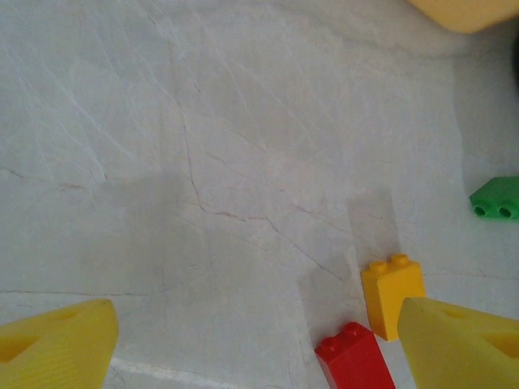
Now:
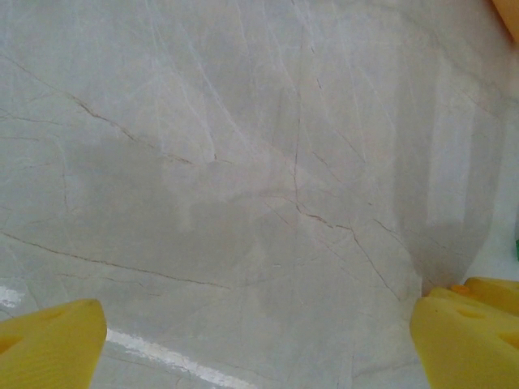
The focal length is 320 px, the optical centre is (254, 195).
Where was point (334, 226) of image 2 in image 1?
[246, 219]
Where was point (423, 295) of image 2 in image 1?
[366, 270]
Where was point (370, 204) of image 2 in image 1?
[282, 191]
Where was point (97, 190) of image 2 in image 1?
out of view
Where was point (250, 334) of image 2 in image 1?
[179, 336]
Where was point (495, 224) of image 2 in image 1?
[438, 184]
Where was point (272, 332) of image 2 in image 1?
[202, 331]
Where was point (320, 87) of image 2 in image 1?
[200, 91]
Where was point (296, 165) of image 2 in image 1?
[191, 169]
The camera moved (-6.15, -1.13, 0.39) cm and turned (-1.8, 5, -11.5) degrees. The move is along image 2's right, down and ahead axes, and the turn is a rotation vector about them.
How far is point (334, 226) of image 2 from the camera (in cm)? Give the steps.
Same point in image 1: (246, 219)
Lens distortion: small
Without the rotation = (246, 219) rotated by (1.8, -5, 11.5) degrees = (214, 204)
Shift in x = 214 - 334 = -120 px
Pixels from centre = 214 - 254 = -40 px
Depth = (focal length * move right - pixels from centre * move ahead) / shift = (320 * (-6.15) - (-40) * 0.39) / (-120) = (-1968 - (-15.6)) / (-120) = -1952.4 / (-120) = 16.3 cm
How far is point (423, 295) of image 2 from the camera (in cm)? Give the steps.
Same point in image 1: (366, 270)
Lens distortion: small
Without the rotation = (366, 270) rotated by (1.8, -5, 11.5) degrees = (319, 275)
Shift in x = 319 - 423 = -104 px
Pixels from centre = 319 - 254 = 65 px
Depth = (focal length * move right - pixels from centre * move ahead) / shift = (320 * (-6.15) - 65 * 0.39) / (-104) = (-1968 - 25.35) / (-104) = -1993.35 / (-104) = 19.2 cm
